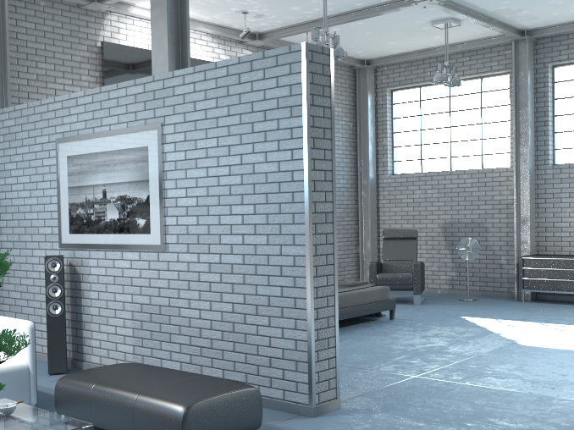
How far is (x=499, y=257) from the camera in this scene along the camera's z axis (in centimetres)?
1188

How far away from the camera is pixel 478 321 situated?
929cm

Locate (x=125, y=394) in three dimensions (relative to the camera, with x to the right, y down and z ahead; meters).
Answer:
(-0.96, 1.08, 4.42)

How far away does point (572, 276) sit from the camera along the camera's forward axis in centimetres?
1064

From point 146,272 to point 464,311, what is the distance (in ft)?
18.2

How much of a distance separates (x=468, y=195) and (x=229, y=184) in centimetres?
752

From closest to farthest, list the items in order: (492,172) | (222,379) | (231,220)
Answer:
(222,379) → (231,220) → (492,172)

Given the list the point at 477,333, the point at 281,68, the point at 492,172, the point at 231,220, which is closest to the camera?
the point at 281,68

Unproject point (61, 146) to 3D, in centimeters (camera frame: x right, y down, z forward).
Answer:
(-207, -63, 683)

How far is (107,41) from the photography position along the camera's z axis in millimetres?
9076

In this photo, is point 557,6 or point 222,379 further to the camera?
point 557,6

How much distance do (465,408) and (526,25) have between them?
747 centimetres

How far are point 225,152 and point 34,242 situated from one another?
2.72 metres

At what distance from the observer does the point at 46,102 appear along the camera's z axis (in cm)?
700

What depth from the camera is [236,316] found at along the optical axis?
5.45 m

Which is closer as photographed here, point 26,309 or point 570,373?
point 570,373

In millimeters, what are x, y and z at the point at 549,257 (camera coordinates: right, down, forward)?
(3734, 613, 10827)

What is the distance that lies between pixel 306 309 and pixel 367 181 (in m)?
8.36

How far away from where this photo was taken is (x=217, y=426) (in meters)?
4.27

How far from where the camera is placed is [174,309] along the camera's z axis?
5.88 m

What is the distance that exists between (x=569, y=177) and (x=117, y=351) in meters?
7.57

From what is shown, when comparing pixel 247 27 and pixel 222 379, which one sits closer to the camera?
pixel 222 379

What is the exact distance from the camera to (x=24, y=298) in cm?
732
